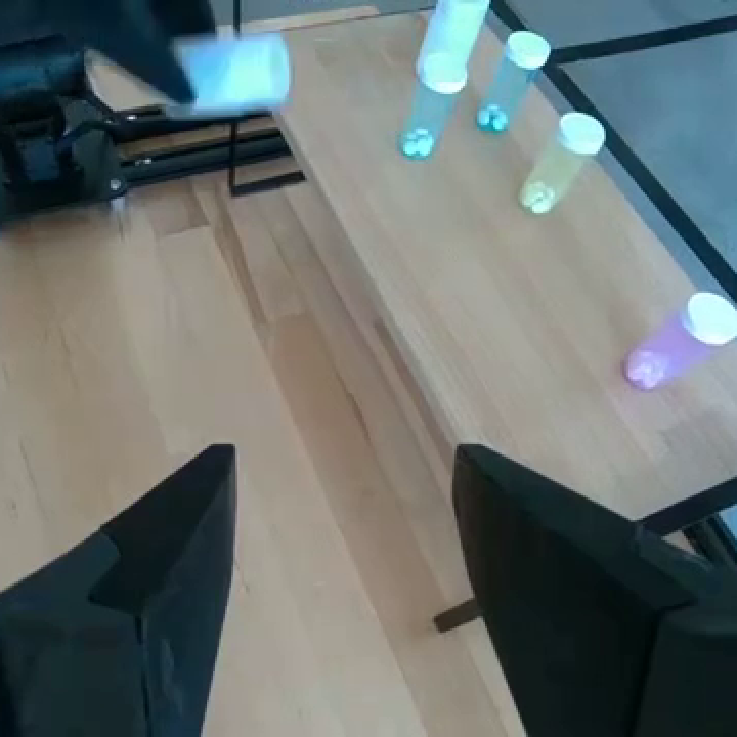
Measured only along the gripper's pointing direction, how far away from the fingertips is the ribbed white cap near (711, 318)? Approx. 20.3 cm.
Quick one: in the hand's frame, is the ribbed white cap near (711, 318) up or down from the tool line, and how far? The up/down move of the end effector in its own frame that lines it up with the ribbed white cap near (711, 318) is 3.4 cm down.
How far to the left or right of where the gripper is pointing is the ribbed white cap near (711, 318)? Close to 19.7 cm right.
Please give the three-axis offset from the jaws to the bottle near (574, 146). 15.6 cm right, 4.1 cm up and 29.1 cm forward from the fingertips.
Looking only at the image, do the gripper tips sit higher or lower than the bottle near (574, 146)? The gripper tips are lower in the image.
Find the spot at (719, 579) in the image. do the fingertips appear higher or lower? In the image, the fingertips appear higher than the spot at (719, 579).
